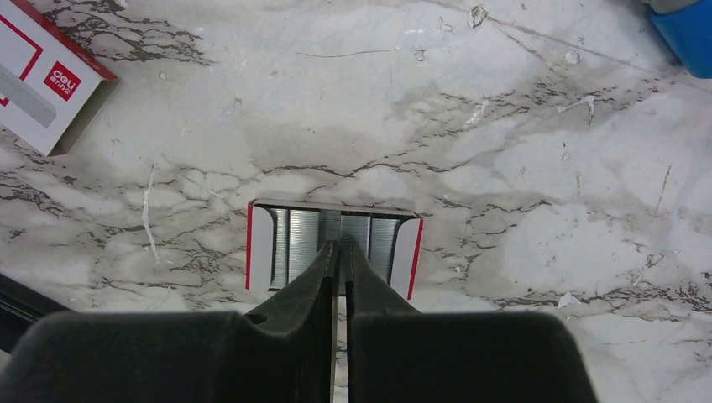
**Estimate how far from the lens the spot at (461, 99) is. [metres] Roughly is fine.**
Close to 0.14 m.

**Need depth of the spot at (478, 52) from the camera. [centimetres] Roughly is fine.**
Maybe 14 cm.

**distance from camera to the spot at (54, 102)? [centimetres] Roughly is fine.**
13 cm, roughly.

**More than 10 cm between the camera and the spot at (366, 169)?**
Yep

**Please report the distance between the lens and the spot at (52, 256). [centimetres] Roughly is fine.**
16 cm, roughly.

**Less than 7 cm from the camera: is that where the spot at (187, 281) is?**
Nope

